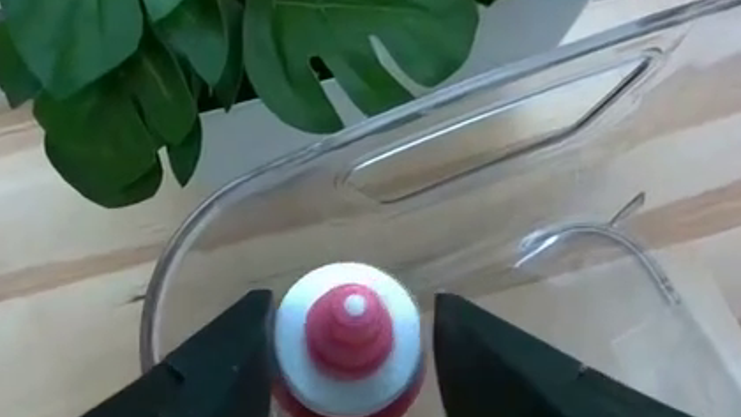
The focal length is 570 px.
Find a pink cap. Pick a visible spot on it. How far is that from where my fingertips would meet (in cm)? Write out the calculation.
Where the fingertips would meet: pixel (364, 322), depth ≈ 11.0 cm
Pink cap: pixel (348, 331), depth ≈ 9.5 cm
Ahead = object depth − fingertip depth = 9.5 − 11.0 = -1.5 cm
Right of the fingertips ≈ -0.4 cm
Down from the fingertips ≈ -0.1 cm
Distance = √(ahead² + right² + down²) = √((-1.5)² + (-0.4)² + (-0.1)²) = 1.6 cm
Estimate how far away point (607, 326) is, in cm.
19.9
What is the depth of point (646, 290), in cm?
20.3
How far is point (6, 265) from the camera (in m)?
0.210
